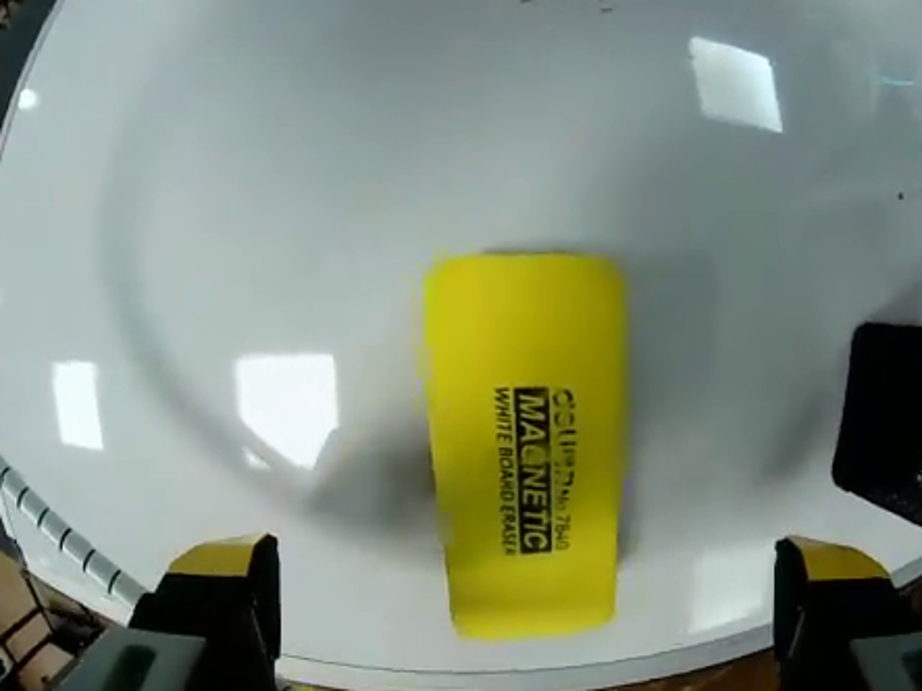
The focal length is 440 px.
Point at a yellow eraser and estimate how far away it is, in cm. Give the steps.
Location: (523, 329)
Endpoints: (431, 446), (623, 446)
Span in the image = 623 - 431 = 192 px
Real span ~ 4.9 cm
Distance = focal length * real span / span in the image = 440 * 4.9 / 192 = 11.2 cm
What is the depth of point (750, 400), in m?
0.140
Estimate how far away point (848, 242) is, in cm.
14.0
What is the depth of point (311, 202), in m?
0.120
